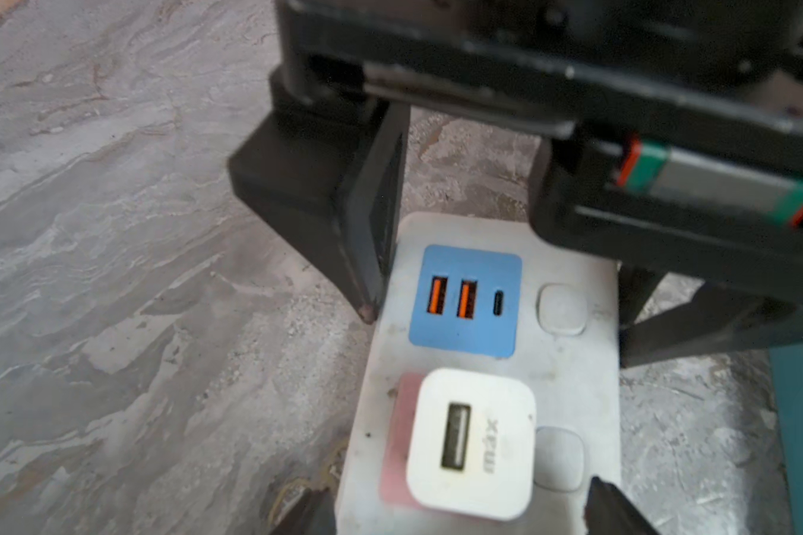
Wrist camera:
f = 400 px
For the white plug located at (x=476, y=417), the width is 3cm.
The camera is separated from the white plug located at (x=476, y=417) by 9cm.
